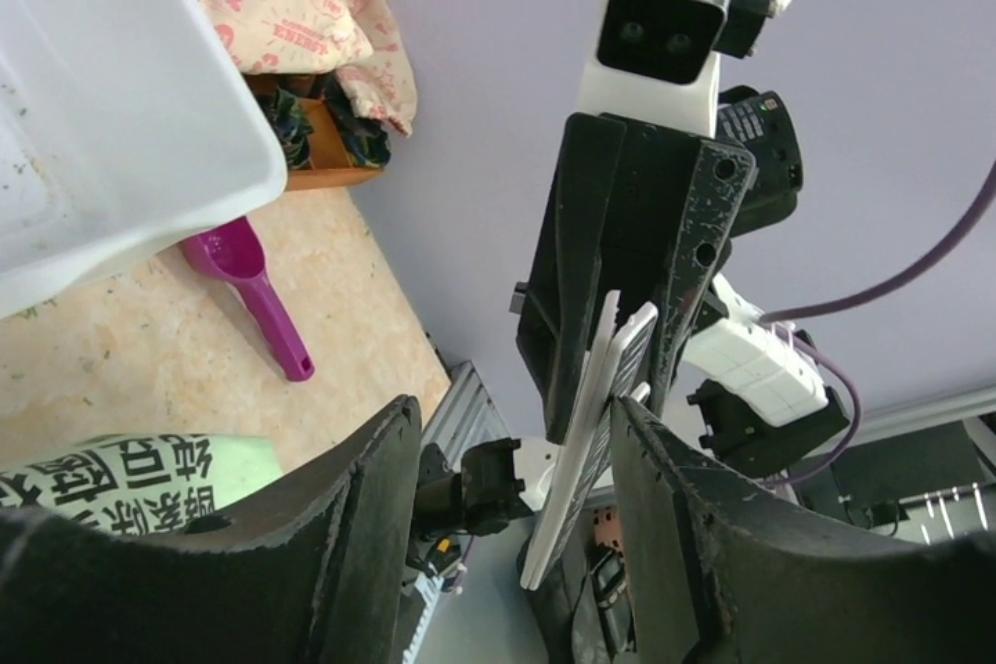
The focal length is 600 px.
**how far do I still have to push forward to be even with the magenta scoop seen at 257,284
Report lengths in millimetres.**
about 290 millimetres

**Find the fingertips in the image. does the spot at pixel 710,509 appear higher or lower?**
lower

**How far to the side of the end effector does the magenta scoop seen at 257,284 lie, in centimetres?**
left: 22.8 centimetres

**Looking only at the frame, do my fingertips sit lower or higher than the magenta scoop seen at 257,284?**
lower

